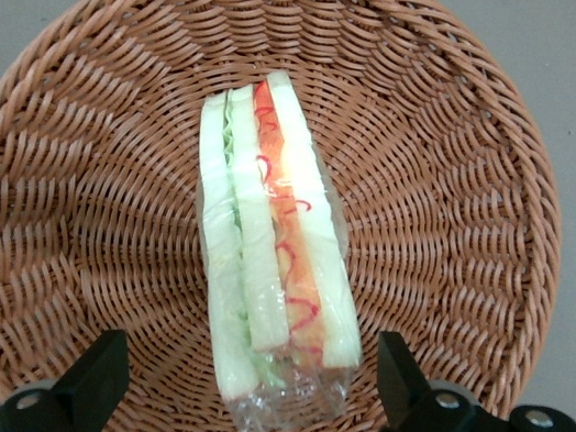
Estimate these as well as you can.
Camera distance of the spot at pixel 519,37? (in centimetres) 25.5 cm
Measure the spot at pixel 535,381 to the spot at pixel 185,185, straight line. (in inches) 10.2 in
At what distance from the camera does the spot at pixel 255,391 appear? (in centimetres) 13.4 cm
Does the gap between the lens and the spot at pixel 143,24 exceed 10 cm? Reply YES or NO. YES
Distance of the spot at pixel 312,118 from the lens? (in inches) 9.2 in
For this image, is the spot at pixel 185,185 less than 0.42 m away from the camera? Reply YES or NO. YES
